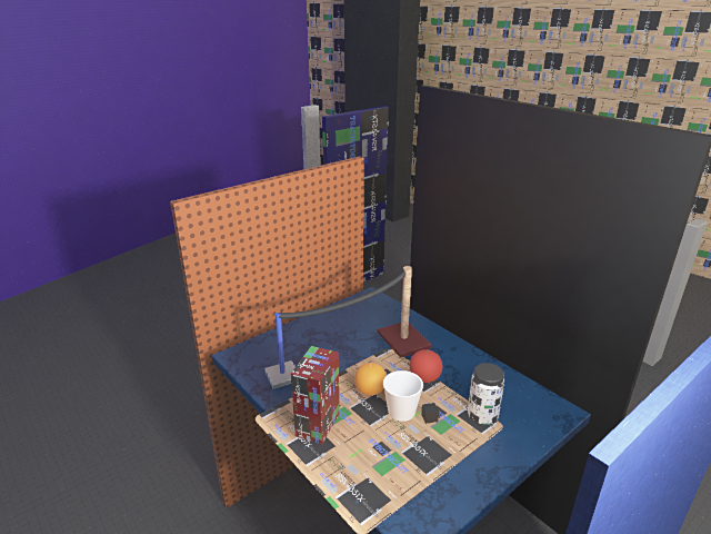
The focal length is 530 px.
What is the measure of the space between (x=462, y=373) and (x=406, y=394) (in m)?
0.188

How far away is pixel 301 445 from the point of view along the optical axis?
111.0cm

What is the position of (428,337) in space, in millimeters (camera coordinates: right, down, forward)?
(201, 195, 1453)

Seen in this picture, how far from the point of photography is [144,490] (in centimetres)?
178.9

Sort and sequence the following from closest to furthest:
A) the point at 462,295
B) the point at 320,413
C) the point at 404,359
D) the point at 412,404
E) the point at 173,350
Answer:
the point at 320,413 < the point at 412,404 < the point at 404,359 < the point at 462,295 < the point at 173,350

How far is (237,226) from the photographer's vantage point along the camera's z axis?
1361 mm

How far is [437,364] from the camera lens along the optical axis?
1.253 m

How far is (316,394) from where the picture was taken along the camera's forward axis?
1051 mm

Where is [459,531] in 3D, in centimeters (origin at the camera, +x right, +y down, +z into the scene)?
(18.5, 47.0, 93.9)

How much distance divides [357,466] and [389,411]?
159 millimetres

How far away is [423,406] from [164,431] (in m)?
1.272

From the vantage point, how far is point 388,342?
4.643 ft

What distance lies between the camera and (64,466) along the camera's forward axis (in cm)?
187.6

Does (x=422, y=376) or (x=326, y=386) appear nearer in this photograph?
(x=326, y=386)

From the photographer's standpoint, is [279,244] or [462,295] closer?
[279,244]

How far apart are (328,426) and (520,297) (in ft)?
2.225

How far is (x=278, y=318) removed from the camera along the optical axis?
47.90 inches
